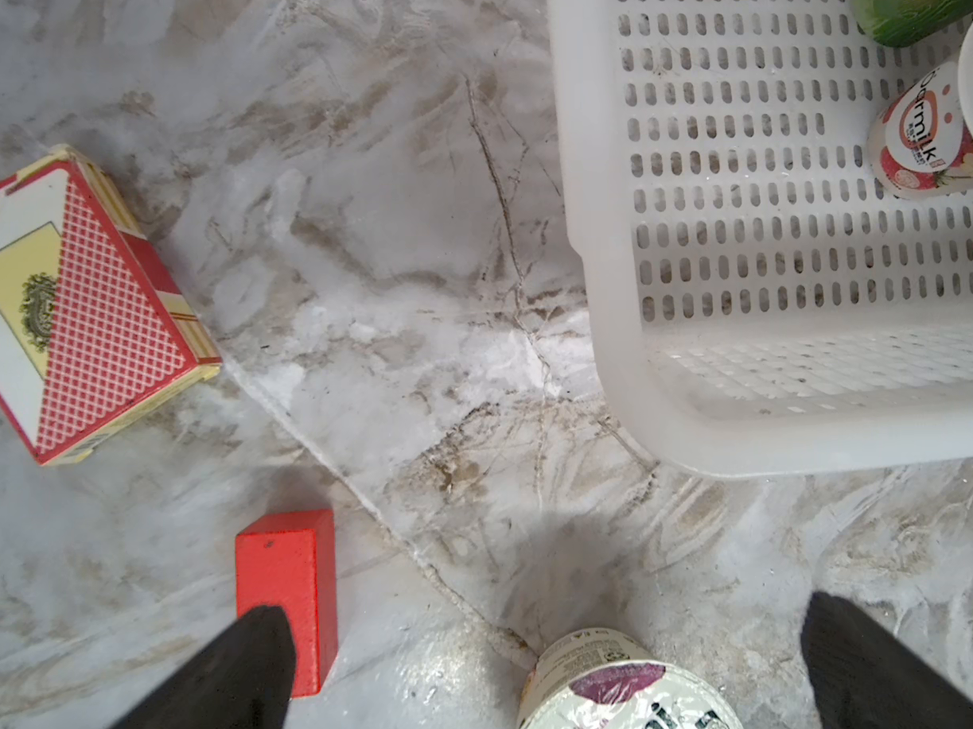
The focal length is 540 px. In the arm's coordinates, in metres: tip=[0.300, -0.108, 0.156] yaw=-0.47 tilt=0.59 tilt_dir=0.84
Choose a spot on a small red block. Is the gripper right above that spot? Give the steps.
Small red block: at (284, 549)
Going straight down, the gripper lands at: (497, 481)
Gap right in the image: about -0.079 m
Gap up in the image: about -0.015 m
Image right, in the arm's axes = (cos(yaw), sin(yaw)) = (cos(-0.47), sin(-0.47)) = (0.892, -0.453)
Image up, in the arm's axes = (-sin(yaw), cos(yaw)) = (0.453, 0.892)
Move = gap right * image right + gap up * image up = -0.079 * (0.892, -0.453) + (-0.015) * (0.453, 0.892) = (-0.077, 0.022) m
Goal = tip + move = (0.300, -0.108) + (-0.077, 0.022) = (0.223, -0.086) m
Length of the move = sqrt((-0.077)^2 + 0.022^2) = 0.080 m
Lined up (within 0.02 m)? 0.080 >= 0.02, so no
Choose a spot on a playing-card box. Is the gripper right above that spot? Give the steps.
Playing-card box: at (45, 277)
Going straight down, the gripper lands at: (497, 481)
Gap right in the image: about -0.167 m
Gap up in the image: about 0.078 m
Image right, in the arm's axes = (cos(yaw), sin(yaw)) = (cos(-0.47), sin(-0.47)) = (0.892, -0.453)
Image up, in the arm's axes = (-sin(yaw), cos(yaw)) = (0.453, 0.892)
Move = gap right * image right + gap up * image up = -0.167 * (0.892, -0.453) + 0.078 * (0.453, 0.892) = (-0.114, 0.145) m
Goal = tip + move = (0.300, -0.108) + (-0.114, 0.145) = (0.186, 0.037) m
Length of the move = sqrt((-0.114)^2 + 0.145^2) = 0.184 m
Lined up (within 0.02 m)? 0.184 >= 0.02, so no
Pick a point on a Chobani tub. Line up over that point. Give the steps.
Chobani tub: at (624, 718)
Going straight down, the gripper lands at: (497, 481)
Gap right in the image: about 0.041 m
Gap up in the image: about -0.067 m
Image right, in the arm's axes = (cos(yaw), sin(yaw)) = (cos(-0.47), sin(-0.47)) = (0.892, -0.453)
Image up, in the arm's axes = (-sin(yaw), cos(yaw)) = (0.453, 0.892)
Move = gap right * image right + gap up * image up = 0.041 * (0.892, -0.453) + (-0.067) * (0.453, 0.892) = (0.006, -0.078) m
Goal = tip + move = (0.300, -0.108) + (0.006, -0.078) = (0.306, -0.186) m
Length of the move = sqrt(0.006^2 + (-0.078)^2) = 0.078 m
Lined up already (within 0.02 m)? 0.078 >= 0.02, so no
